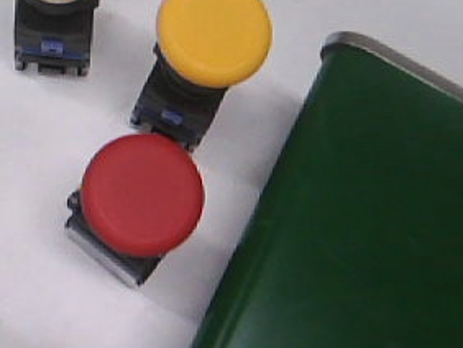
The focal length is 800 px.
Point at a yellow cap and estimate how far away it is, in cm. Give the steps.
Pixel: (212, 22)
Endpoints: (158, 31), (271, 31)
Size in the image = 271 − 158 = 113 px
True size ≈ 3.7 cm
Depth = focal length × true size ÷ size in the image = 800 × 3.7 ÷ 113 = 26.2 cm
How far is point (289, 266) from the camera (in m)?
0.255
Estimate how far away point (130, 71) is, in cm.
33.1
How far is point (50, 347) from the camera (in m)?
0.305
